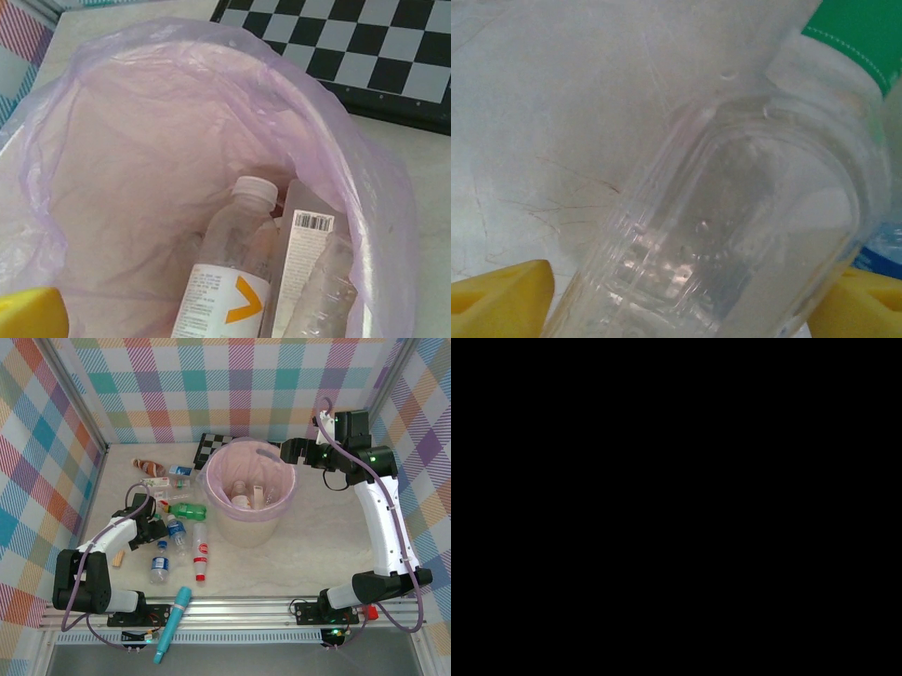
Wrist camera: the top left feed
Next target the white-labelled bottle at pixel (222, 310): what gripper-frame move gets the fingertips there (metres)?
0.039 m to the left, 0.179 m down, 0.166 m forward

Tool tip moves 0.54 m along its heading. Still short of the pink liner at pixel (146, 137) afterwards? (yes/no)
no

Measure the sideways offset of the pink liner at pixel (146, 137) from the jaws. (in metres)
0.097 m to the left

